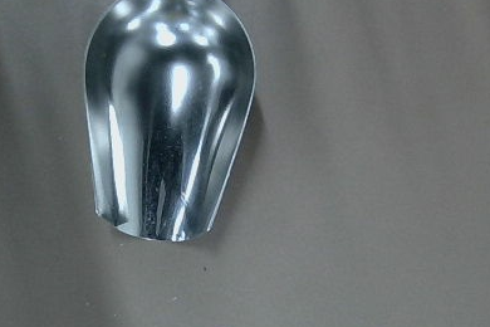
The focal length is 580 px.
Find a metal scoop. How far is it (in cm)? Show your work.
Position in the image: (171, 69)
Edge pixels: (86, 81), (254, 81)
Size in pixels = 254 - 86 = 168 px
Physical size ~ 9.6 cm
Depth = focal length * physical size / size in pixels = 580 * 9.6 / 168 = 33.1 cm
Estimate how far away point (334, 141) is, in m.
0.362
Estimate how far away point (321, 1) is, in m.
0.360
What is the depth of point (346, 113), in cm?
36.1
